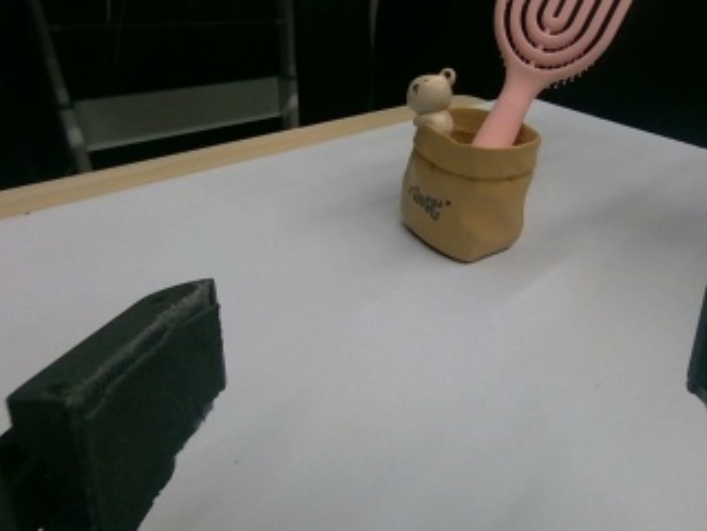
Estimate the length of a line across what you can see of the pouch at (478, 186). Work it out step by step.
Physical size ≈ 7.8 cm
Endpoints: (405, 171), (524, 196)
Size in pixels = √((524 - 405)² + (196 - 171)²) = 122 px
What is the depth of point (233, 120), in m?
1.773
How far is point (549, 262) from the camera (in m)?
0.321
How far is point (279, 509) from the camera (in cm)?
16.8
